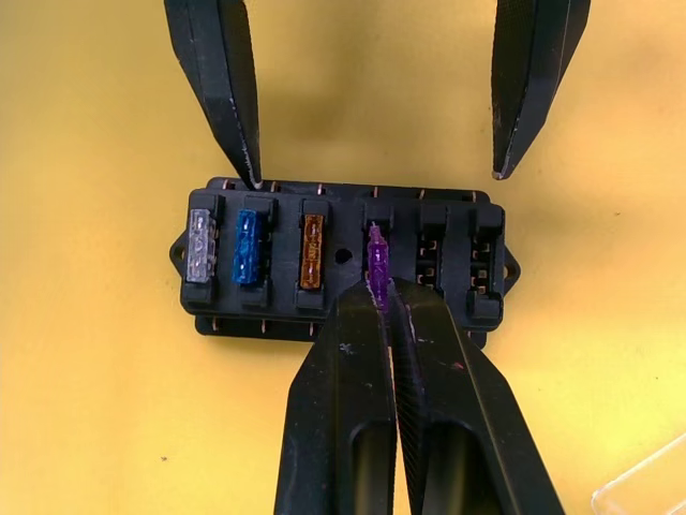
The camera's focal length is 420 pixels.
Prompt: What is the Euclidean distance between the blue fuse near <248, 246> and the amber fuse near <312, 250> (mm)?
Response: about 19mm

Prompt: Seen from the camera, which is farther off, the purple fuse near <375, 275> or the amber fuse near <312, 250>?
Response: the amber fuse

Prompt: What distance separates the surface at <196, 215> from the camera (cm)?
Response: about 12.4cm

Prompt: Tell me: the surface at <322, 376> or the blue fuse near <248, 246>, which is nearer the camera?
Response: the surface at <322, 376>

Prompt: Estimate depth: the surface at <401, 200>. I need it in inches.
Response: about 5.0in

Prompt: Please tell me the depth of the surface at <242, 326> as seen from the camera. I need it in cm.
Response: about 13.2cm

